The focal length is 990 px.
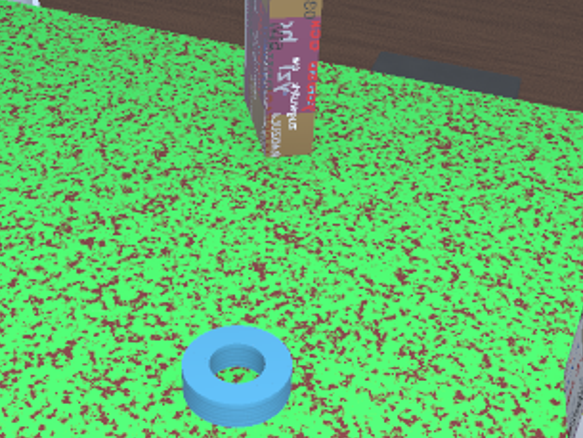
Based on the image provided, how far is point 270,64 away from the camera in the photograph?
2.367 feet

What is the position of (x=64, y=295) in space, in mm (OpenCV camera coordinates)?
(-145, 49, 634)

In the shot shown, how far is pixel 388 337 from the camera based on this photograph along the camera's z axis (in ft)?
2.02

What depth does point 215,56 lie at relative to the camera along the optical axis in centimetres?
90.0

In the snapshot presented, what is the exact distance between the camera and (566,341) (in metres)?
0.62

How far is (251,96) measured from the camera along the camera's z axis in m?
0.80

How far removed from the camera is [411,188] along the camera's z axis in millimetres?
747

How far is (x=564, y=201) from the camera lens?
2.432 feet

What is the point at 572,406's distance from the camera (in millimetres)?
554

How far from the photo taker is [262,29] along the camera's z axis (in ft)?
2.39
